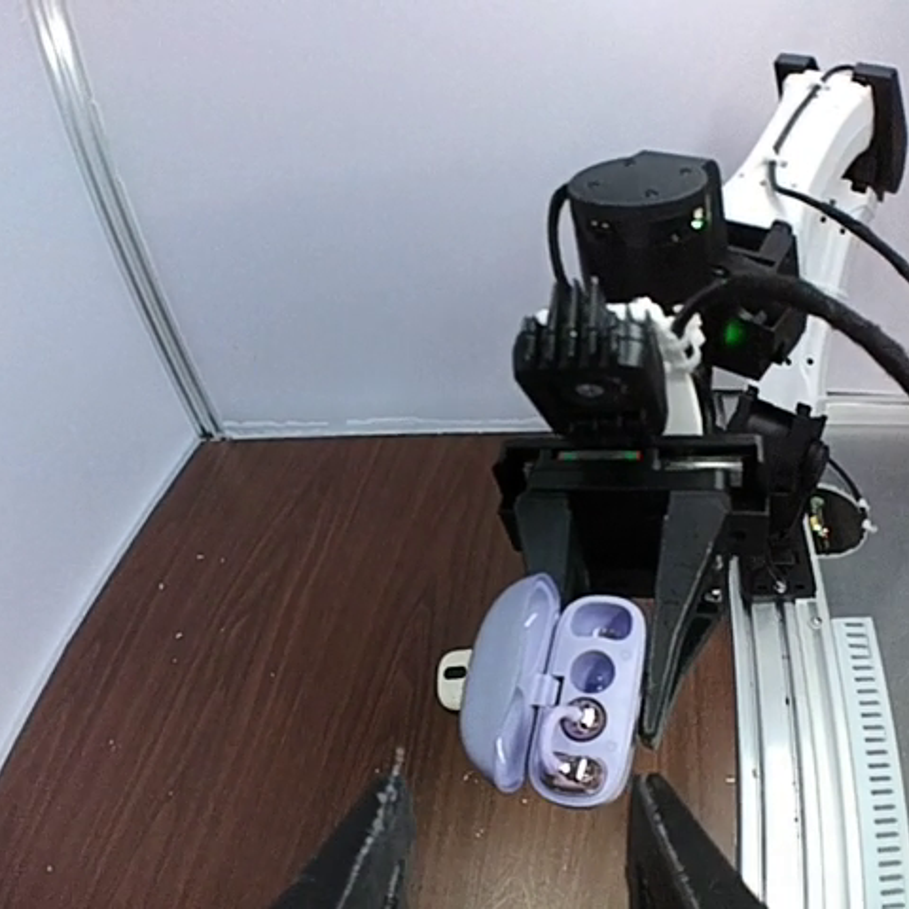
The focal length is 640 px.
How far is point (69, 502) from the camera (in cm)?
64.8
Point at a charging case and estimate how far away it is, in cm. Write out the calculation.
Location: (540, 658)
Edge pixels: (467, 673), (639, 706)
Size in the image = sqrt((639 - 467)^2 + (706 - 673)^2) = 175 px
Actual size: about 4.9 cm
Depth = focal length * actual size / size in the image = 640 * 4.9 / 175 = 17.9 cm
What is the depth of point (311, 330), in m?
0.788
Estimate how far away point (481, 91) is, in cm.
56.2
